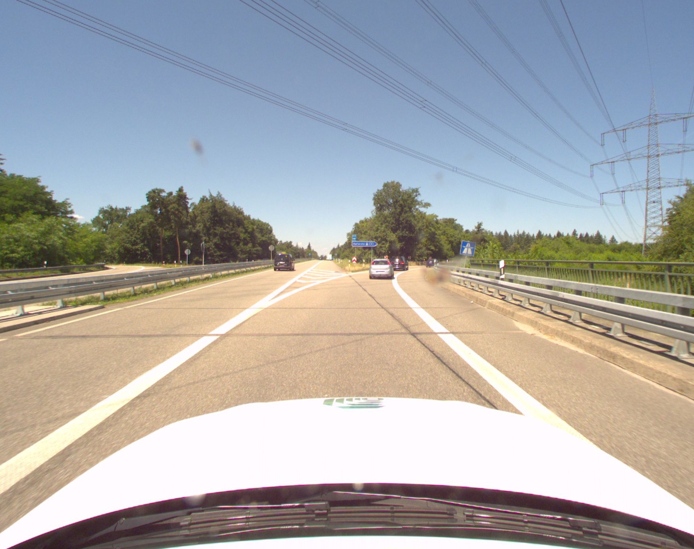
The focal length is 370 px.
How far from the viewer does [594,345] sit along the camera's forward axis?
5.91 metres

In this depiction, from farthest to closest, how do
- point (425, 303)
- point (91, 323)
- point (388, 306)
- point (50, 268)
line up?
1. point (50, 268)
2. point (425, 303)
3. point (388, 306)
4. point (91, 323)

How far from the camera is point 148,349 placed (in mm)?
6469

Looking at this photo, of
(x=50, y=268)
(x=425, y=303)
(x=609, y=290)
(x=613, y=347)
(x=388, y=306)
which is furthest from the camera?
(x=50, y=268)

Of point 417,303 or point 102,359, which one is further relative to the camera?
point 417,303

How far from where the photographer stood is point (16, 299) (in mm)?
8851

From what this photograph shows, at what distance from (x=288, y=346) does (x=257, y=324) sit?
2.24 meters

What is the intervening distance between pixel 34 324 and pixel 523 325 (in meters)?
11.0

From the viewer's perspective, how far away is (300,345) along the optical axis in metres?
6.61

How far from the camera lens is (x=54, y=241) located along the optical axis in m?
42.2

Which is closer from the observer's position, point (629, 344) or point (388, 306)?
point (629, 344)

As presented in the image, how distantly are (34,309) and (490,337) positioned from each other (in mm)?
11930

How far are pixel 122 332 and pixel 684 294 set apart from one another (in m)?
9.63

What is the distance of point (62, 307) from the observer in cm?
1065

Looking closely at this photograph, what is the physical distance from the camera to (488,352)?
19.7ft

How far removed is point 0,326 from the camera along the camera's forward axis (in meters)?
7.81

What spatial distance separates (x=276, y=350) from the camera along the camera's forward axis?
6221mm

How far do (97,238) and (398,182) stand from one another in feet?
179

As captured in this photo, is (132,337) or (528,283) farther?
(528,283)

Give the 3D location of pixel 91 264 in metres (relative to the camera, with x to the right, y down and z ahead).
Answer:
(-41.14, -1.77, 60.48)

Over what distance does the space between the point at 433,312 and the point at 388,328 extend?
262cm

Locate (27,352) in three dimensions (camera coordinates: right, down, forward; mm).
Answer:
(-5238, 1247, 6212)

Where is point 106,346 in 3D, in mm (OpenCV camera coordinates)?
(-4186, 1225, 6609)
